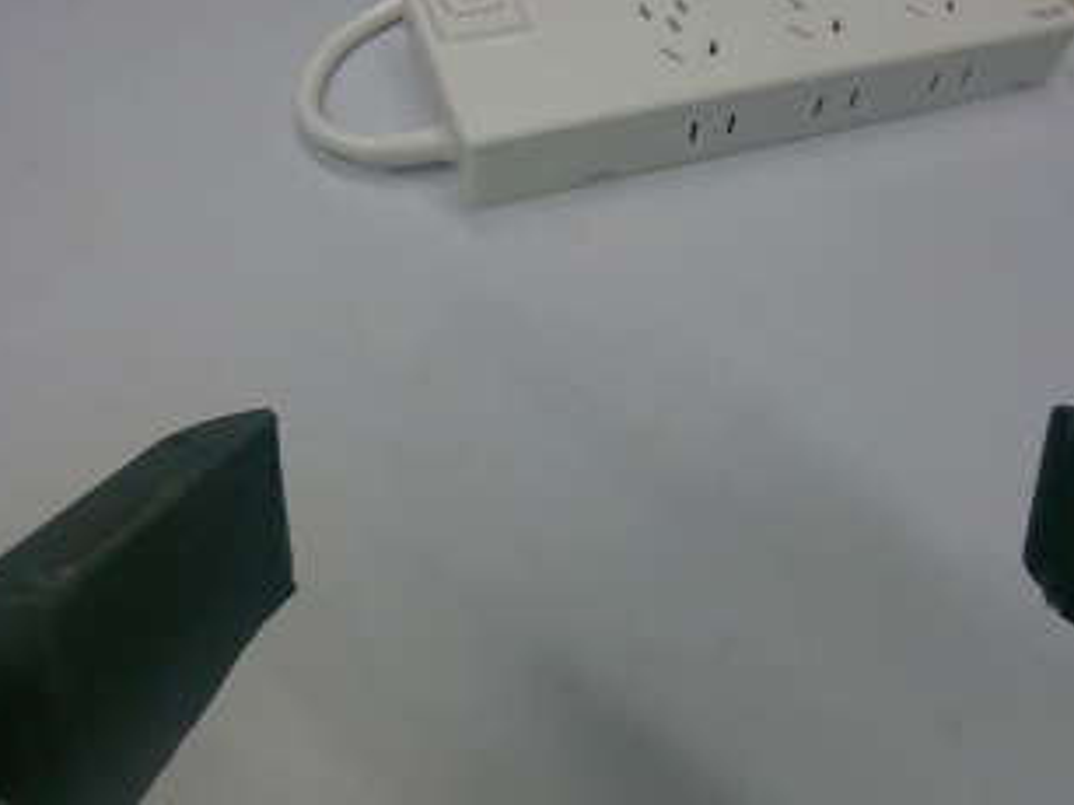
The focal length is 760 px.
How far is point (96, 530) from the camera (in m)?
0.06
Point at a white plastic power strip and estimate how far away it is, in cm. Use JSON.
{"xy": [617, 71], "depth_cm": 22.3}
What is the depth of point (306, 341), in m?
0.20
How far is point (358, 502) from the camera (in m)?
0.17
